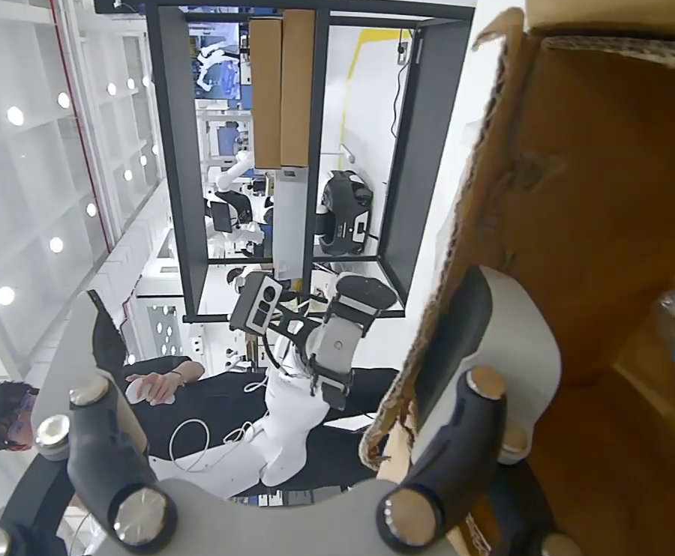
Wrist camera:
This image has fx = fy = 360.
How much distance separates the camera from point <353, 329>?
I'd estimate 385 millimeters.
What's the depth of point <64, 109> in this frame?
I'd say 3875 millimeters.
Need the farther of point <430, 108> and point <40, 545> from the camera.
I think point <430, 108>.
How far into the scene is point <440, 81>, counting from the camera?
Somewhere near 905 millimeters.
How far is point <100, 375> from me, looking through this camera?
Approximately 78 millimeters.
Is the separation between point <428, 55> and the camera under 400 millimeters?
No.
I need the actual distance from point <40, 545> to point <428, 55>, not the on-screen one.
Estimated: 1110 millimeters.
